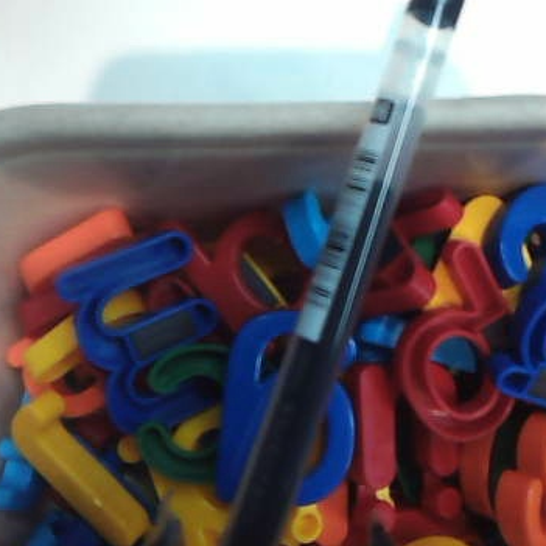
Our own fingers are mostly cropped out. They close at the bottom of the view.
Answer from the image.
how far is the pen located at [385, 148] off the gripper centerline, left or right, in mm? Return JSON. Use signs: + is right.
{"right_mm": 15}
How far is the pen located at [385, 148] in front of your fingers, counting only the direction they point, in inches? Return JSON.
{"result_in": 1.1}
